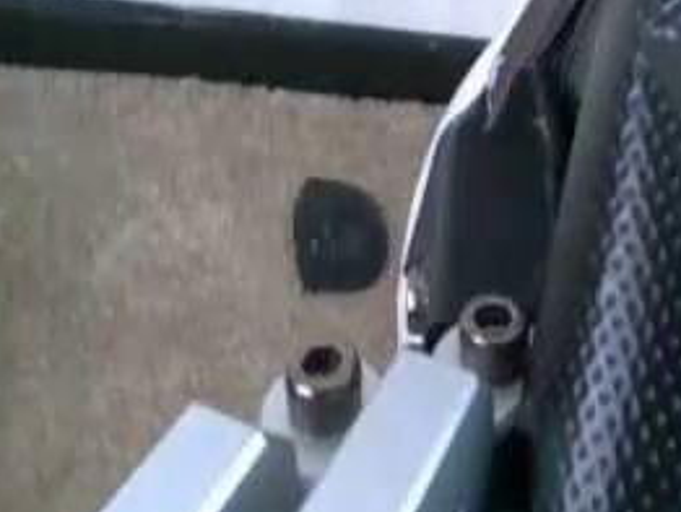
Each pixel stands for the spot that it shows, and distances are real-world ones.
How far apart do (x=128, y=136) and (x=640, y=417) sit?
50.3cm

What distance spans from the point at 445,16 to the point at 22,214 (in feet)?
0.874

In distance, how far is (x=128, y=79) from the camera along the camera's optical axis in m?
0.561

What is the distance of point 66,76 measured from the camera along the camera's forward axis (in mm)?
557

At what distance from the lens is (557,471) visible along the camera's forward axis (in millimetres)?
82

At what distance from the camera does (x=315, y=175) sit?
0.559m

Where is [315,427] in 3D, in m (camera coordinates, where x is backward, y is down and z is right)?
(-0.094, 0.013, -0.002)

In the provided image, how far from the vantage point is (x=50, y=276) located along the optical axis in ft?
1.692

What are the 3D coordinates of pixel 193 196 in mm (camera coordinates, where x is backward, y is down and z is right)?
(-544, -29, -88)

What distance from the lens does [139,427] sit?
0.494 m

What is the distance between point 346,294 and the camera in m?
0.538

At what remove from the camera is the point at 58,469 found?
0.483 meters

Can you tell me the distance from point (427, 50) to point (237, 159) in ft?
0.438

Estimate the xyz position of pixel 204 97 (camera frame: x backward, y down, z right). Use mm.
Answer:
(-565, -79, -86)

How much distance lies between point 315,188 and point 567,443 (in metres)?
0.479

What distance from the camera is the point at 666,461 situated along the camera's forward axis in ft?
0.254
